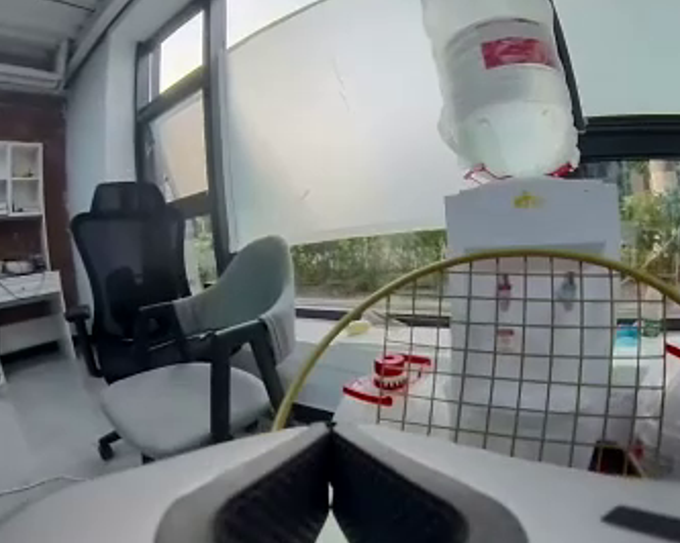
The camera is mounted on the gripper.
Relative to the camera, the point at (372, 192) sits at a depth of 1.3 meters.
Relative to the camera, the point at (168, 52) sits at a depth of 2.0 meters.
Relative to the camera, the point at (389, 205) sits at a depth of 1.3 meters.
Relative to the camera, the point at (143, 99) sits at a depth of 2.1 meters.
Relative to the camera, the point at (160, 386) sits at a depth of 0.7 meters.
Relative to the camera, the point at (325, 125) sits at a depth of 1.4 meters.
